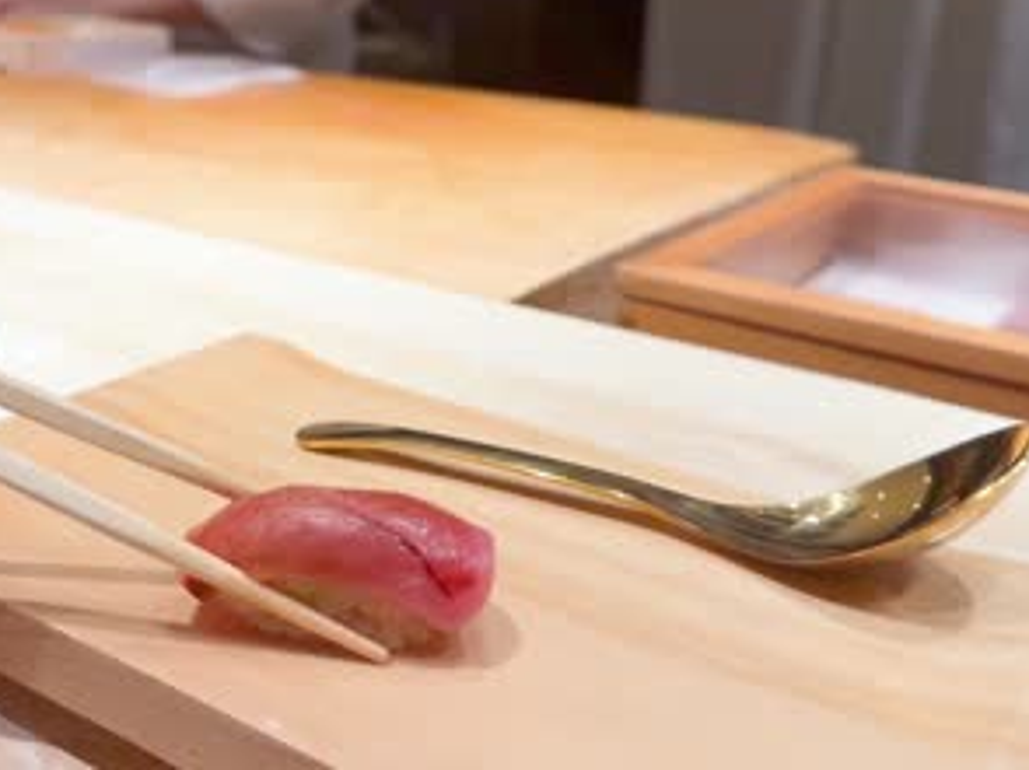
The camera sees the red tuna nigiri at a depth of 19 inches.
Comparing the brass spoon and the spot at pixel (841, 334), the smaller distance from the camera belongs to the brass spoon.
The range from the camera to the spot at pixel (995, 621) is 20 inches.
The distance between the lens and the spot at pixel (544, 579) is 20 inches.
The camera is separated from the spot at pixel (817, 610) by 20 inches.
